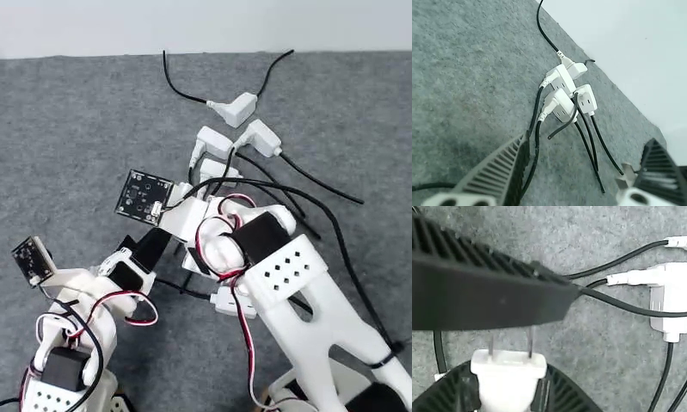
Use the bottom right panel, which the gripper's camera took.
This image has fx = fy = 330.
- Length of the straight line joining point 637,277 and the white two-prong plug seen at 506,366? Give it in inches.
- 6.2 inches
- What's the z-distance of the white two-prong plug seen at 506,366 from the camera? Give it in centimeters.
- 11.3 centimeters
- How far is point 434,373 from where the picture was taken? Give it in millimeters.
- 217 millimeters
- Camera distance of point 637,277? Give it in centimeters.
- 24.4 centimeters
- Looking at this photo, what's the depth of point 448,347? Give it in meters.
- 0.220 meters
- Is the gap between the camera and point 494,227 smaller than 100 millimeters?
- nope
